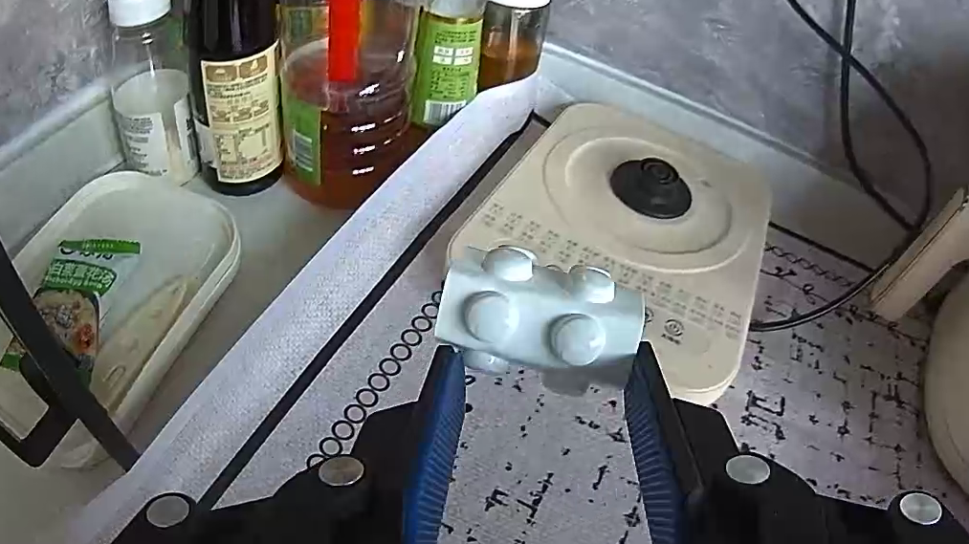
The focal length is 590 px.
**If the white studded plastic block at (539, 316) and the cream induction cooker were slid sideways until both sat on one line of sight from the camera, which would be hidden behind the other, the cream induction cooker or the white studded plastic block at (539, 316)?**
the cream induction cooker

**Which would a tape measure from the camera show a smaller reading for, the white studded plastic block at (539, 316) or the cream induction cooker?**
the white studded plastic block

